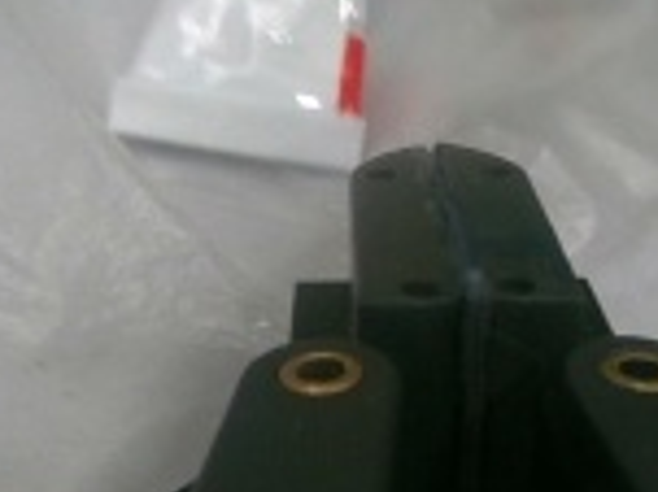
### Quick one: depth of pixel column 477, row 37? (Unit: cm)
I'd estimate 14.3 cm.

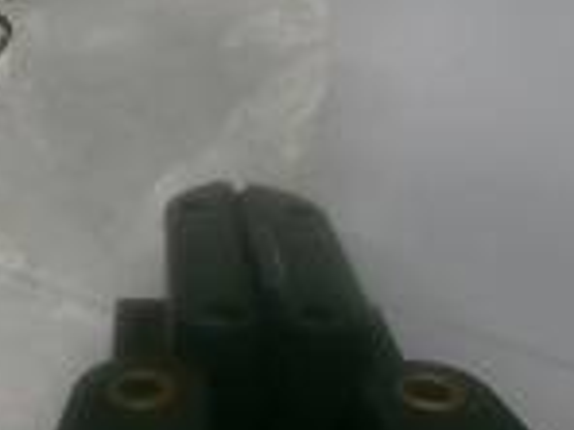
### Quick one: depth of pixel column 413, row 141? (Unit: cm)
I'd estimate 13.3 cm.

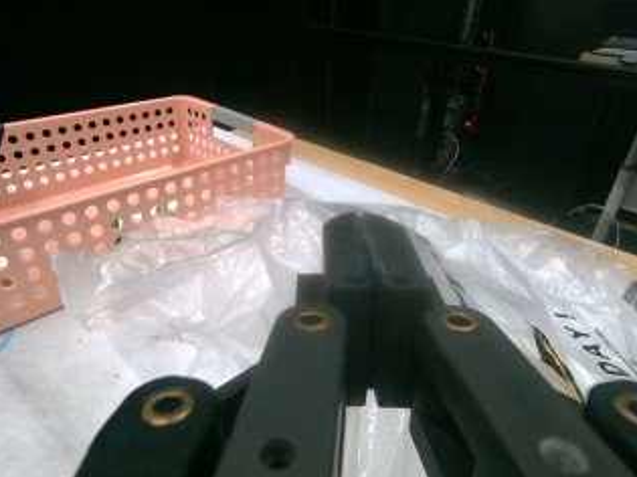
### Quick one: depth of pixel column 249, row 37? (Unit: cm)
I'd estimate 115.0 cm.

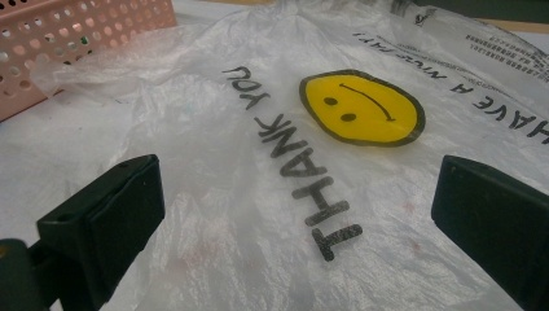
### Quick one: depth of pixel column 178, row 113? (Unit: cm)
I'd estimate 25.0 cm.

